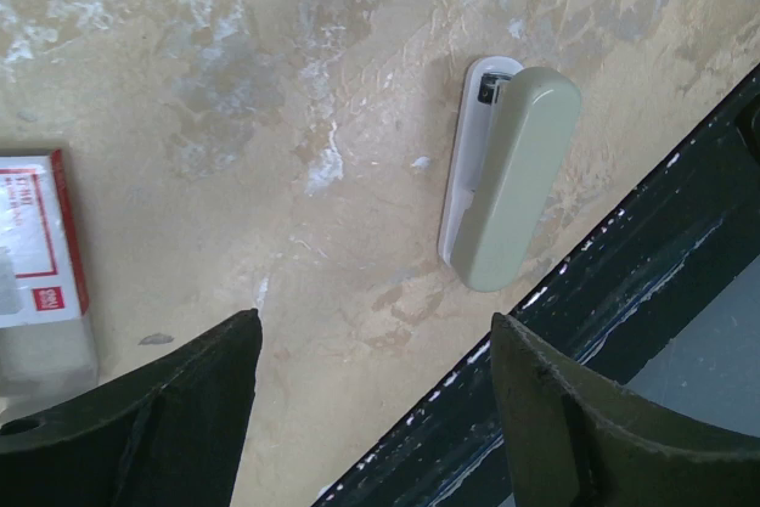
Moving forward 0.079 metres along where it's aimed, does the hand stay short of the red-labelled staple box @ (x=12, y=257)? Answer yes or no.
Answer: No
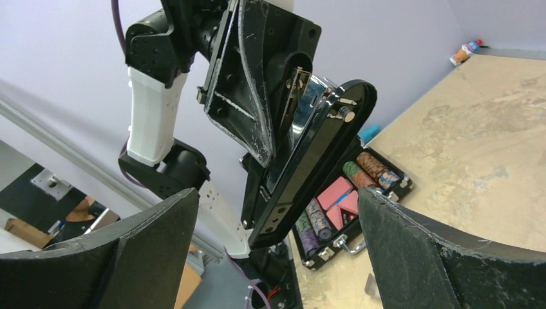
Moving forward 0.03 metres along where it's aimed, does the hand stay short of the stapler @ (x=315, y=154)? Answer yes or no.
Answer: Yes
